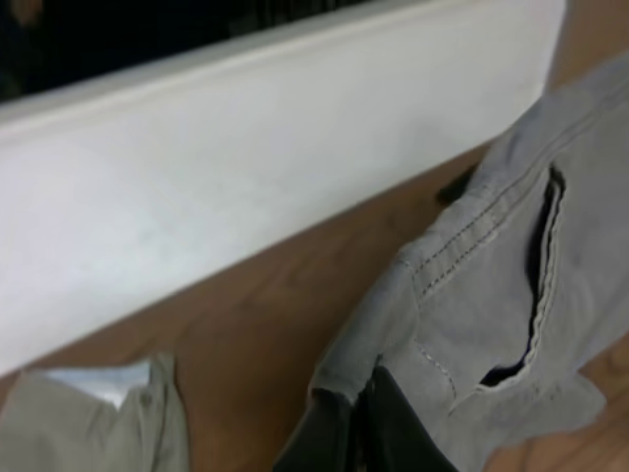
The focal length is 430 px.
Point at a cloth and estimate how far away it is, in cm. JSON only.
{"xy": [87, 420], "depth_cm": 58.1}
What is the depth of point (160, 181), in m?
0.643
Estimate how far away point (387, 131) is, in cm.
86.2
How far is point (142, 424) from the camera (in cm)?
55.5
